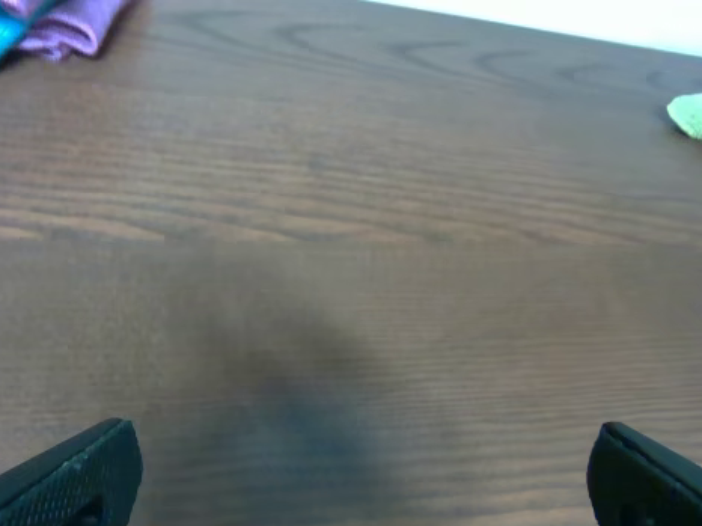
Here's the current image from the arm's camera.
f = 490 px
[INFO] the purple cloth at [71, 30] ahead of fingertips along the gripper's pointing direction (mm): 302
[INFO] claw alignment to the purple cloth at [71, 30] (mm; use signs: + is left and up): [199, 75]
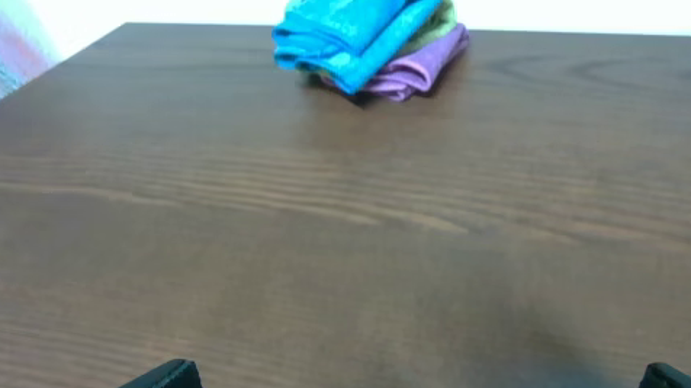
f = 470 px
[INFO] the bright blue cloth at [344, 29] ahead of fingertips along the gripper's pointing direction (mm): 350
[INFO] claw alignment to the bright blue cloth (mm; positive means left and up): [58, 41]
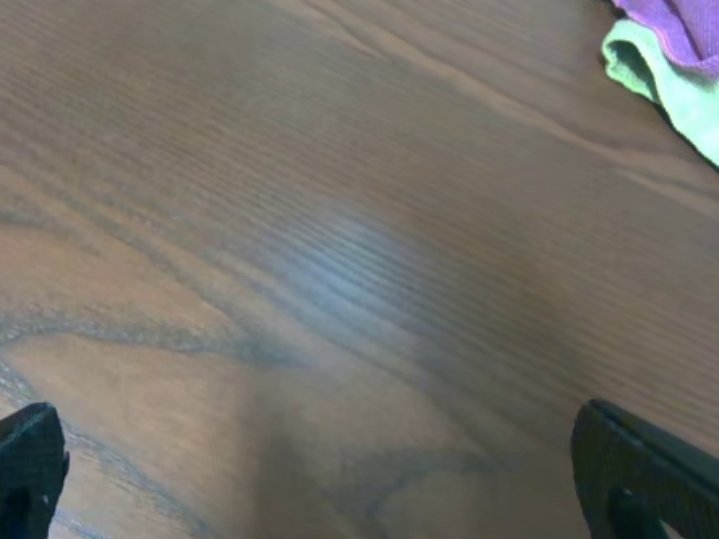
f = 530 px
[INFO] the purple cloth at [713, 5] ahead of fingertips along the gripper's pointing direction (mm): 254
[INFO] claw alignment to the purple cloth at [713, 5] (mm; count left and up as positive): [-225, 74]
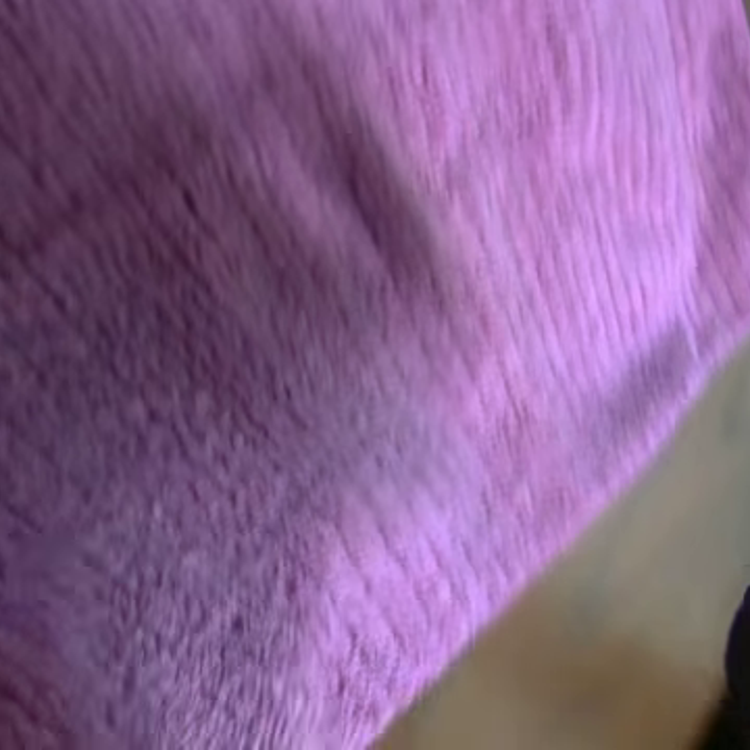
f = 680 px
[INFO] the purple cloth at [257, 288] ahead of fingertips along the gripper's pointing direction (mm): 31
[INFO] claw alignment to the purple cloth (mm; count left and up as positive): [24, 38]
